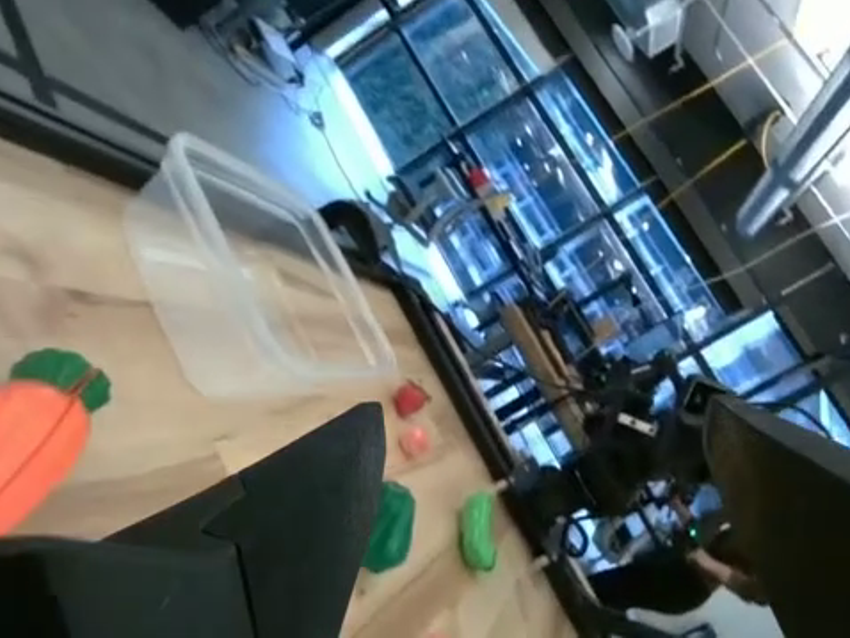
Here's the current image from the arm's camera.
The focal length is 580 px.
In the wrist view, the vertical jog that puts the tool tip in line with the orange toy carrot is 1.9 inches down.
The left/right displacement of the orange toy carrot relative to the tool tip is 6.7 inches left.
